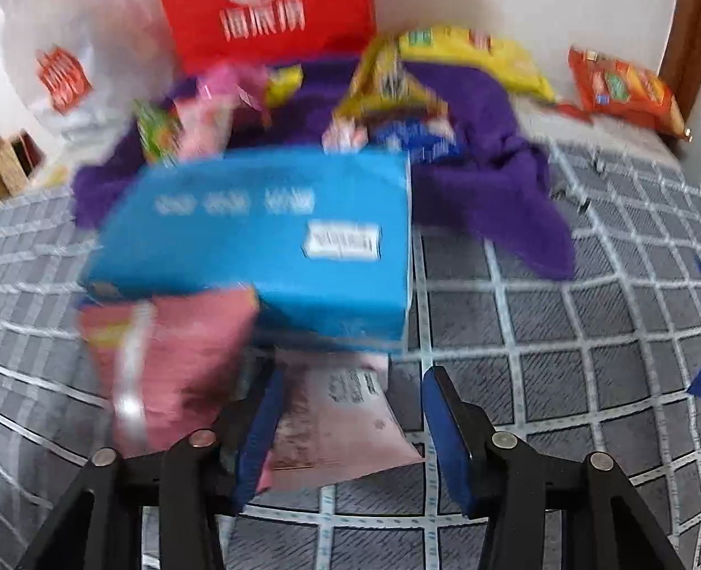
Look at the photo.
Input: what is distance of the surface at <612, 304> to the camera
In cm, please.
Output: 15.9cm
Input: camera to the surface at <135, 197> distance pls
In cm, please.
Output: 15.5cm
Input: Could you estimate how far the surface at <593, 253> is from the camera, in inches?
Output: 7.1in
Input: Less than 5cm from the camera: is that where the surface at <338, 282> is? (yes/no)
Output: no
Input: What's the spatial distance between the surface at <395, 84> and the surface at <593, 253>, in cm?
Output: 17.1cm
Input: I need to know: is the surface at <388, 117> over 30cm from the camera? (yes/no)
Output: no
